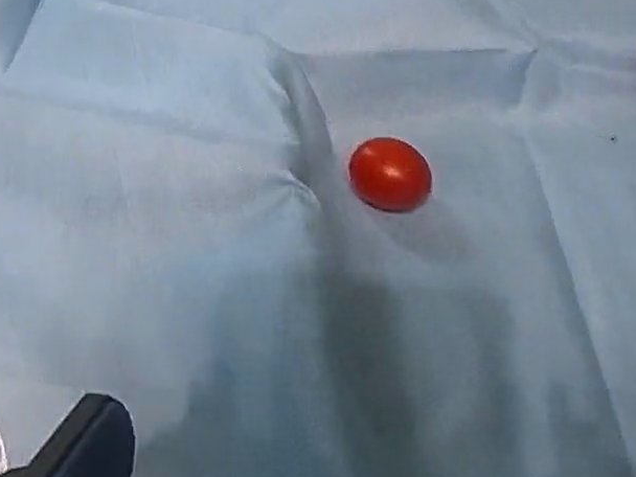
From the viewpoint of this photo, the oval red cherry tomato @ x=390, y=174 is 227 millimeters away.
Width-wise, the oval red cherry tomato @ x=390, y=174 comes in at 30 millimeters.
